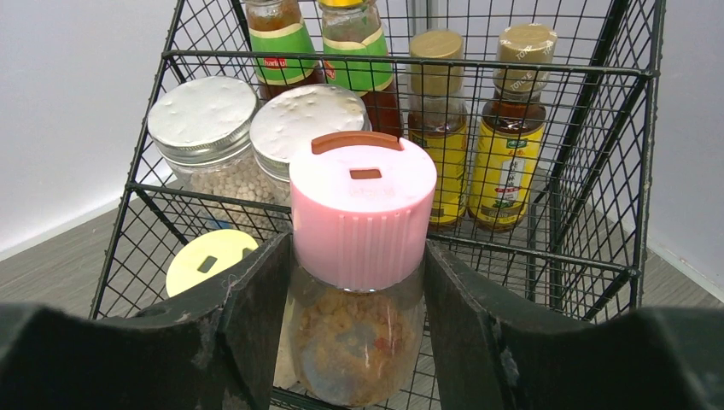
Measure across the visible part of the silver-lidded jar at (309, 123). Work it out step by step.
Real span ~ 5.8 cm
Edge pixels: (262, 169), (346, 89)
Span in pixels = sqrt((346 - 262)**2 + (169 - 89)**2) = 116 px
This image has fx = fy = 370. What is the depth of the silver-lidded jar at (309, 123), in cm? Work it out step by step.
Depth = focal length * real span / span in pixels = 370 * 5.8 / 116 = 18.5 cm
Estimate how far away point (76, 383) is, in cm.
4.3
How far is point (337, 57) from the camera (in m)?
0.19
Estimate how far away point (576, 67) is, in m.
0.16
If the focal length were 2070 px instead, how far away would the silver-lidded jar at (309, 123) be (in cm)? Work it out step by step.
Depth = focal length * real span / span in pixels = 2070 * 5.8 / 116 = 103.5 cm
